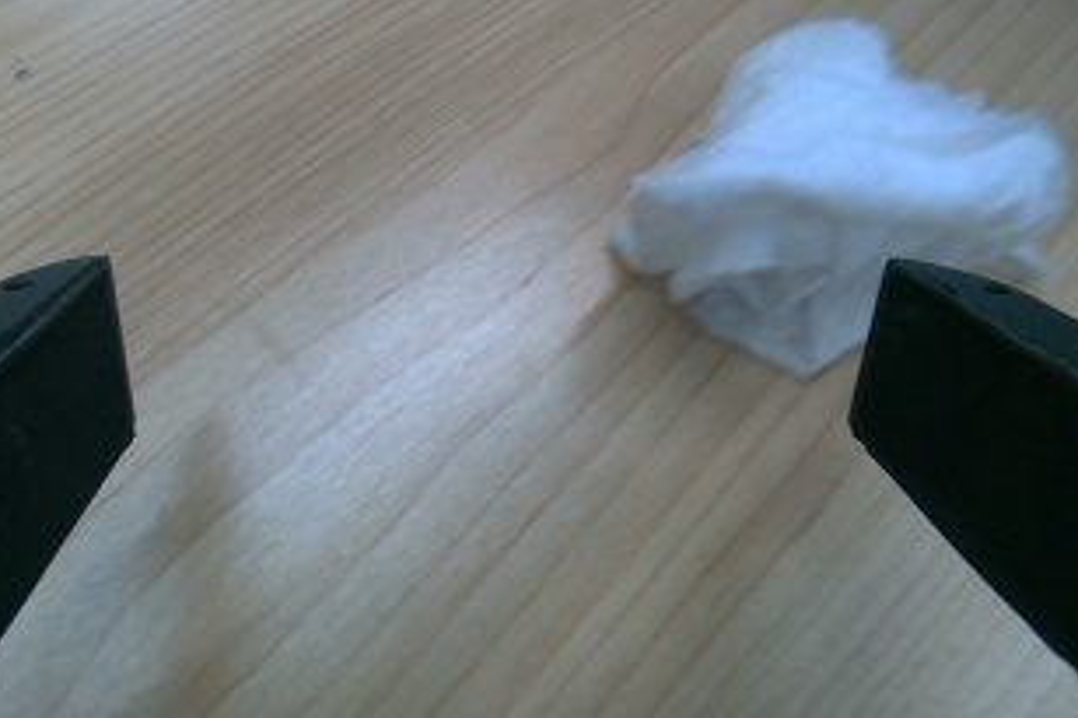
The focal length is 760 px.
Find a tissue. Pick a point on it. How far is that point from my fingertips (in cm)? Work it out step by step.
Where the fingertips would meet: pixel (512, 311), depth ≈ 11.2 cm
Tissue: pixel (838, 222), depth ≈ 9.9 cm
Ahead = object depth - fingertip depth = 9.9 - 11.2 = -1.3 cm
Right of the fingertips ≈ 4.2 cm
Down from the fingertips ≈ -1.2 cm
Total distance = √(ahead² + right² + down²) = √((-1.3)² + 4.2² + (-1.2)²) = 4.6 cm
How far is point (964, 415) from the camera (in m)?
0.075
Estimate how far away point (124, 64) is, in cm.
14.9
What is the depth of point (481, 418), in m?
0.122
